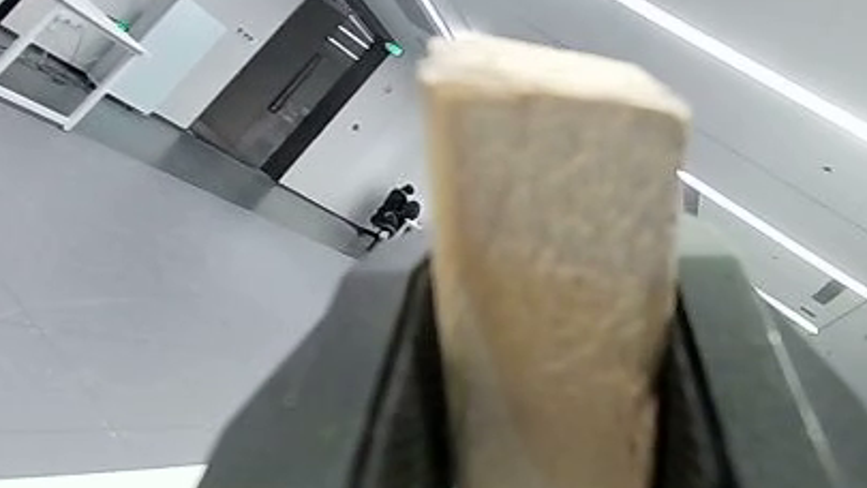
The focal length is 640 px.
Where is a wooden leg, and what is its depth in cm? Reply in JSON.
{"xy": [553, 146], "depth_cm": 6.2}
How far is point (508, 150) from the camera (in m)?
0.062
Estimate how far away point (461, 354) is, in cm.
6.9
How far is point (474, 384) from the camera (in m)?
0.070
